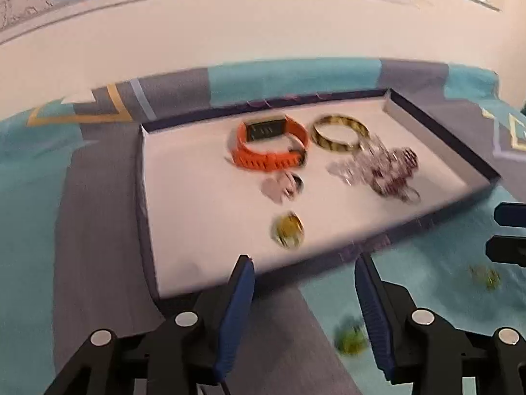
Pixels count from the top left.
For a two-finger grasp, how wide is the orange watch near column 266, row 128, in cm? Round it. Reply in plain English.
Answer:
The orange watch near column 266, row 128: about 7 cm.
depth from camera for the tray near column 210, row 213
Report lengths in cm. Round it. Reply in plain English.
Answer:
Around 21 cm.
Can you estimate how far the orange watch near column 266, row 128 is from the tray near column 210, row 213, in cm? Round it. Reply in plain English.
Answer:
11 cm
